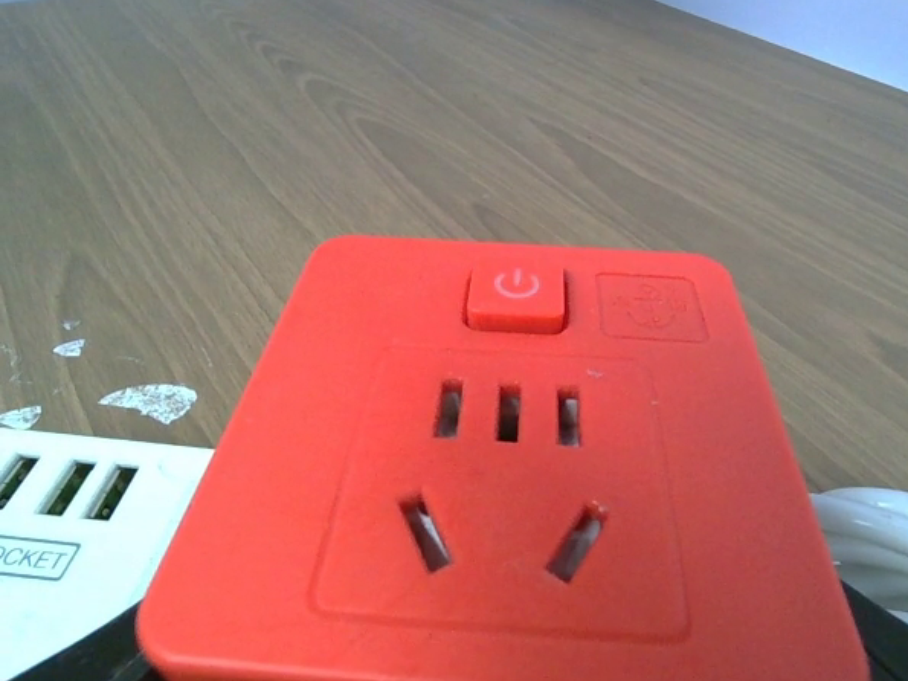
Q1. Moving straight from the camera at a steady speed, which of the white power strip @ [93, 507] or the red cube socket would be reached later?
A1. the white power strip

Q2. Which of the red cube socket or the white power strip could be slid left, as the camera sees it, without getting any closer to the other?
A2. the white power strip

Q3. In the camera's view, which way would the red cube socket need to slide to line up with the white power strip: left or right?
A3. left

